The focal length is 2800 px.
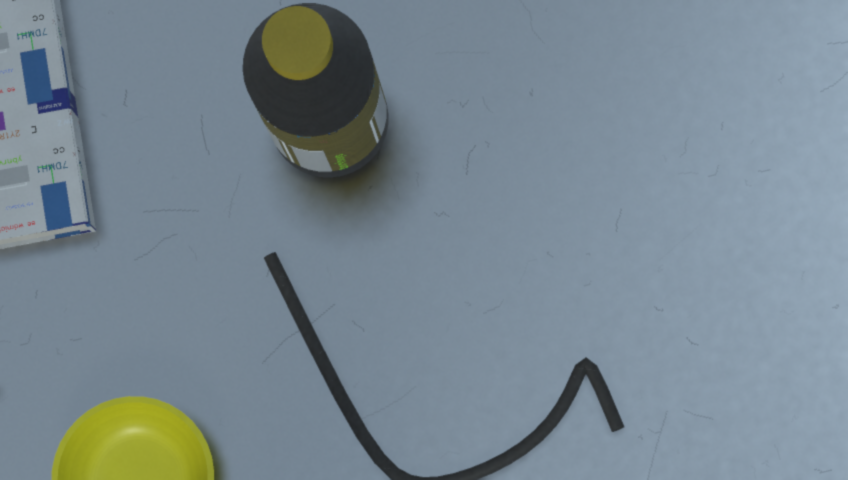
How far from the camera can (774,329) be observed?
134.4cm

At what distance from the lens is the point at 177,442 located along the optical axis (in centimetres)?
134.3

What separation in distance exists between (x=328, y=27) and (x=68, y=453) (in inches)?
9.93

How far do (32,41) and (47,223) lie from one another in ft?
0.298

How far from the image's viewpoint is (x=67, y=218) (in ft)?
4.429

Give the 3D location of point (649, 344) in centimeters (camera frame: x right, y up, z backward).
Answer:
(10.8, -5.0, -134.6)

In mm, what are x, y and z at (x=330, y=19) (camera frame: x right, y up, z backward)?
(-42, 99, -1251)

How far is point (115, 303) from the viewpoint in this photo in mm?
1364

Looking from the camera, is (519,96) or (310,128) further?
(519,96)

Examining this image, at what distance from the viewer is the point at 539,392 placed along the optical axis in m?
1.345

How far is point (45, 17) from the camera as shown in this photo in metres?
1.368

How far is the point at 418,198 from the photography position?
53.73 inches

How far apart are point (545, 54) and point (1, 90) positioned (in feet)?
0.873

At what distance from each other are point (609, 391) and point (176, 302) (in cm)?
21.5

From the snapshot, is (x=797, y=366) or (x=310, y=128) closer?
(x=310, y=128)

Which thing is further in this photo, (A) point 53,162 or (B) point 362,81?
(A) point 53,162

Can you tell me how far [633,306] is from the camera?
1.350 m

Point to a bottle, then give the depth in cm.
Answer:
(316, 89), 123.9 cm
